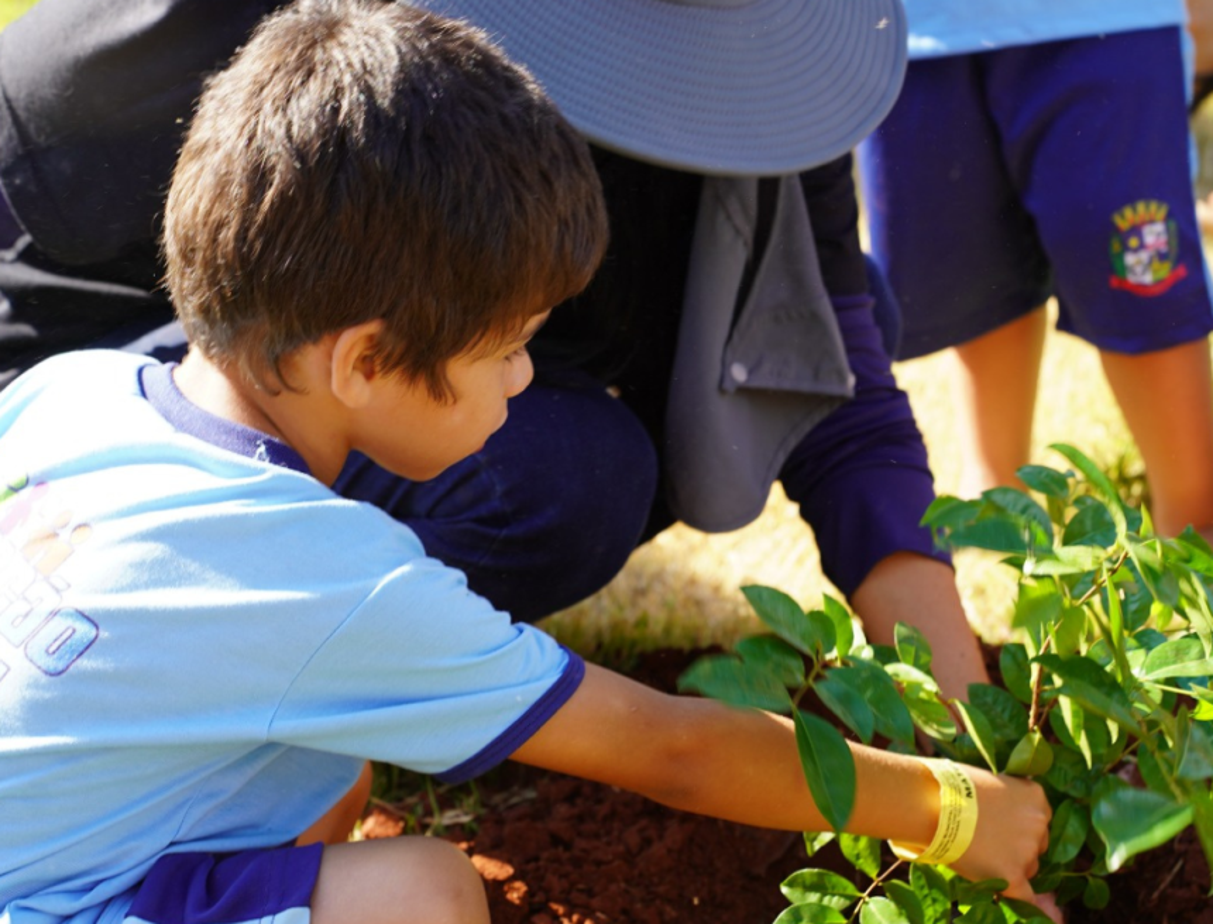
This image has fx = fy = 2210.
Query: Tell me the distance from the camera to the yellow wristband.
A. 157.5 cm
B. 78.9 cm
C. 222.4 cm
D. 111.5 cm
Result: D.
